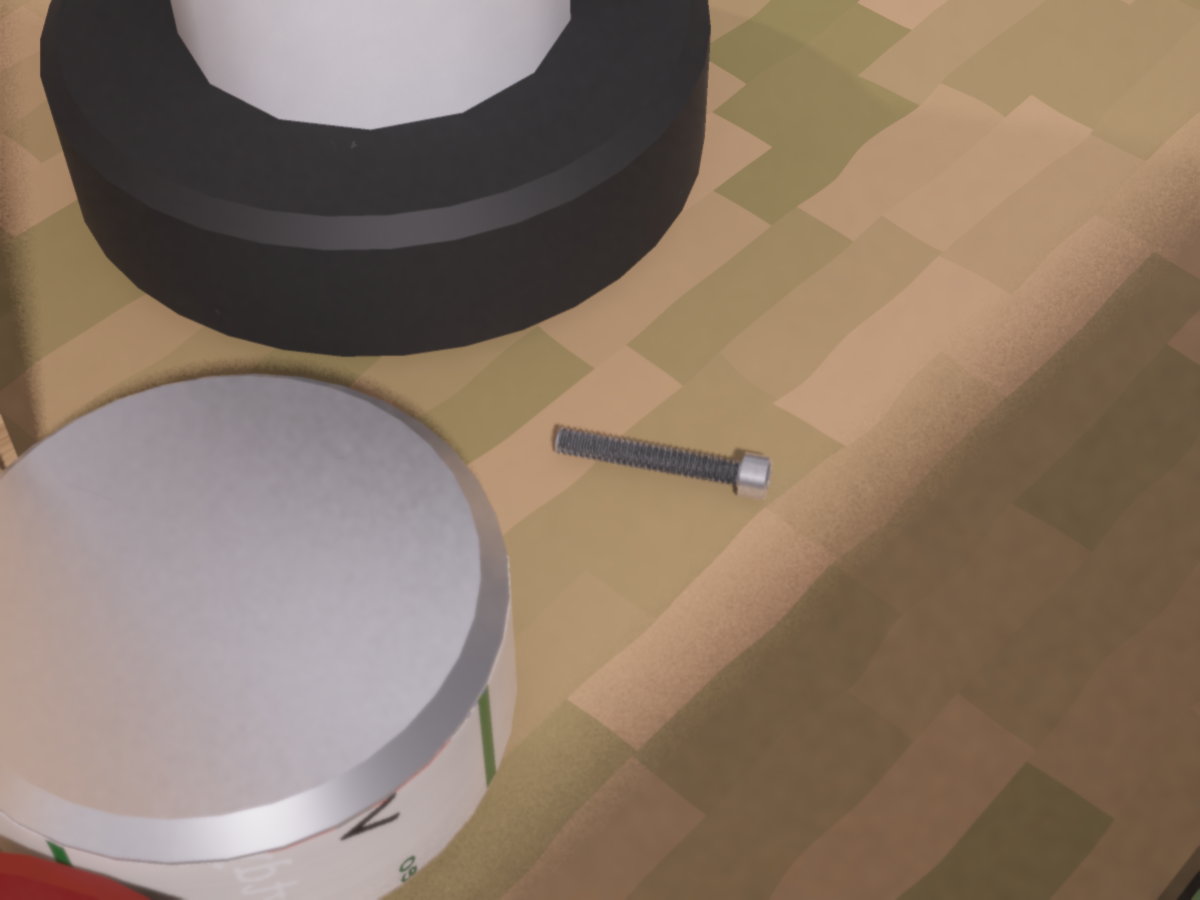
Which is more close to camera, the can at [249, 643] or the bolt at [671, 461]?
can
Give me the range from the camera to the spot at pixel [739, 0]. In m, please. Leave out the unit.
0.400
Does the camera see the spot at pixel [677, 830] at a greater distance than the spot at pixel [289, 128]?
No.
How far into the scene is the spot at pixel [127, 7], counting from the camera in m? Leave out the unit.
0.342
From the camera, how far is the spot at pixel [207, 546] in m? Leave out the unit.
0.262
Work out how far the spot at pixel [347, 736] is from the camera's viewpoint. In m, please. Leave out the unit.
0.242
What's the distance to the spot at pixel [367, 88] from the camera position in m? Leave out the unit.
0.313
Calculate the distance from the bolt at [671, 461] to the can at [249, 643]. In m, please. Leave out the unit.
0.089
